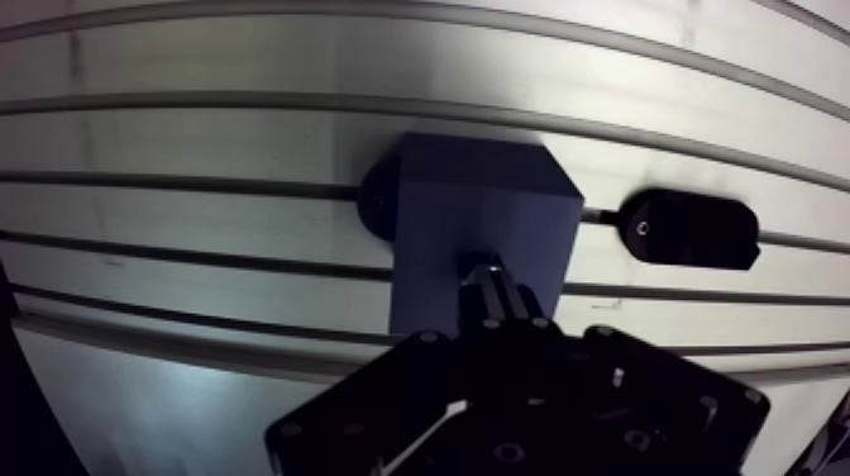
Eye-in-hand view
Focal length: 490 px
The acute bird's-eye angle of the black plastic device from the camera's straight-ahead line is 88 deg.
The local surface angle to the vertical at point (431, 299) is 88 deg.
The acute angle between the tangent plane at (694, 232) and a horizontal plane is 24 deg.
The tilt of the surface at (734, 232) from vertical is 47 deg.
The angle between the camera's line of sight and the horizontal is 62 deg.
